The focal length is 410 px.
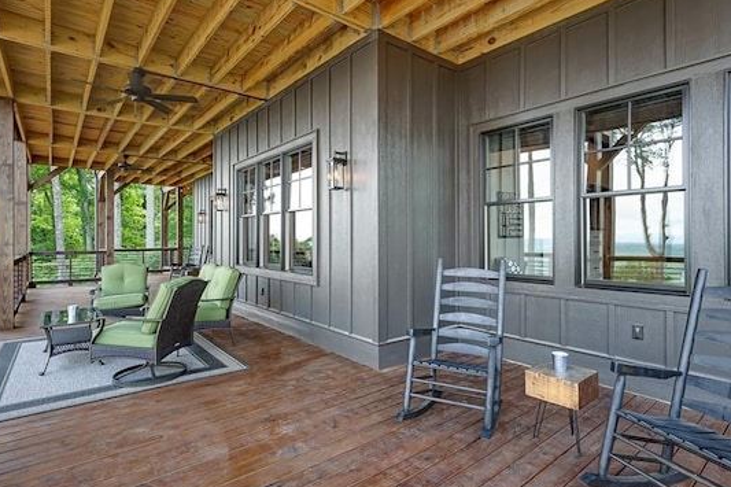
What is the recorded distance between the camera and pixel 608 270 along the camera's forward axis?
3666 millimetres

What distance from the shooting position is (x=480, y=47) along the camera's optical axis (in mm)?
4488

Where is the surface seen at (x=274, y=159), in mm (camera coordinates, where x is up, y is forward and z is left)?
(1249, 6148, 1340)

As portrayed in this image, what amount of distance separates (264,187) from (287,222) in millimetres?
1030

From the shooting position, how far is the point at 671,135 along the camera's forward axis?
10.8ft

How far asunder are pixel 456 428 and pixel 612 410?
1058mm

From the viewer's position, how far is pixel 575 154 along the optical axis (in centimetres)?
381

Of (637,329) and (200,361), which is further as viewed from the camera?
(200,361)

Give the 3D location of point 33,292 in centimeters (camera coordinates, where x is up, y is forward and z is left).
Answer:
(-112, 961, 754)

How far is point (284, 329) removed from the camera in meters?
5.70

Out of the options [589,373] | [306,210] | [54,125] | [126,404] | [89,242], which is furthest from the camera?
[89,242]

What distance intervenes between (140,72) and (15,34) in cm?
127

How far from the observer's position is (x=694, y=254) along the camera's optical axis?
122 inches

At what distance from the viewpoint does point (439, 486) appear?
2139 mm

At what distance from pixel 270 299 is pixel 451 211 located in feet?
9.85

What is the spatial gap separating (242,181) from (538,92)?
5038 millimetres

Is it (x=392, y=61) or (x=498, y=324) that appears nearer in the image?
(x=498, y=324)

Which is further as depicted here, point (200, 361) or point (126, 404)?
point (200, 361)

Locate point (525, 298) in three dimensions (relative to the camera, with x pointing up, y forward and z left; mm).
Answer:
(-569, 4201, -1672)

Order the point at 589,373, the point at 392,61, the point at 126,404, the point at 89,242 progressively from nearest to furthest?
the point at 589,373, the point at 126,404, the point at 392,61, the point at 89,242

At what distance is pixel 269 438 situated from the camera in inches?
106

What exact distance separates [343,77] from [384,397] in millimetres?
3349

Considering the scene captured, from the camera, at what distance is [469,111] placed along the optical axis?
185 inches
